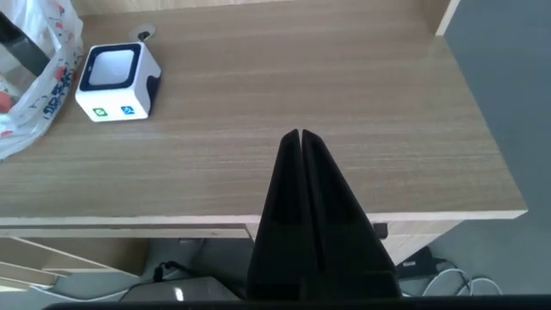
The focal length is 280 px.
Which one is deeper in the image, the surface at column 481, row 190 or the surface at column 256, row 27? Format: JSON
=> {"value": "surface at column 256, row 27"}
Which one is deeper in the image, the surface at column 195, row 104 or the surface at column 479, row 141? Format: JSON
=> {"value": "surface at column 195, row 104"}
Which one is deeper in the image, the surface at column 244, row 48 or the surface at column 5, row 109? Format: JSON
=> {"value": "surface at column 244, row 48"}
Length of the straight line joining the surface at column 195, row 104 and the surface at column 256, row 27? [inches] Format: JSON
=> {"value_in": 8.4}
